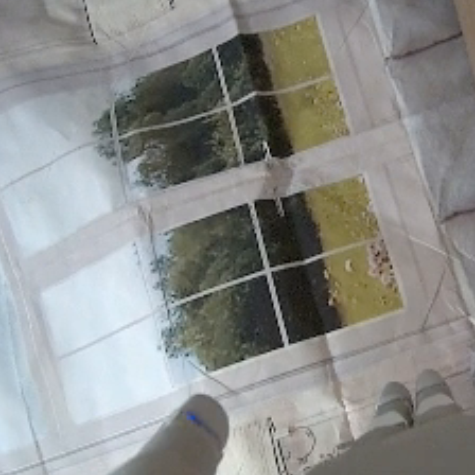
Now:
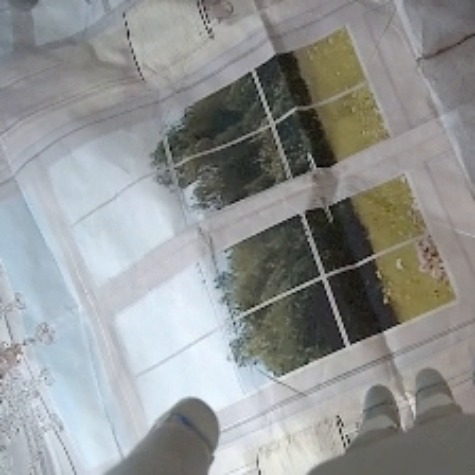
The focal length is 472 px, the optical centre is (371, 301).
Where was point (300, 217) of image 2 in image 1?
[248, 206]
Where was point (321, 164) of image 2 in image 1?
[276, 154]
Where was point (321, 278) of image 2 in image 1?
[264, 272]
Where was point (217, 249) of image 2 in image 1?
[157, 230]
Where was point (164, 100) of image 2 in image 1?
[115, 67]
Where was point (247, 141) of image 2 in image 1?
[200, 120]
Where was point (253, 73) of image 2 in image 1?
[213, 50]
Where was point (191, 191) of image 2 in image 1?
[135, 167]
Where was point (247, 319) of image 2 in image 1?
[182, 307]
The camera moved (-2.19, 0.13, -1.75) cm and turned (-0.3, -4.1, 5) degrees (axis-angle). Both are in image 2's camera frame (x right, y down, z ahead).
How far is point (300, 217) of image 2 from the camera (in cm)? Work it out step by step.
Match in image 1: (248, 206)
Lens distortion: small, but non-square pixels can throw off triangulation
Depth by eye ≈ 52.1 cm
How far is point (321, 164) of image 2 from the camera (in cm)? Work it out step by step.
Match in image 1: (276, 154)
Lens distortion: small, but non-square pixels can throw off triangulation
Depth by eye ≈ 54.1 cm
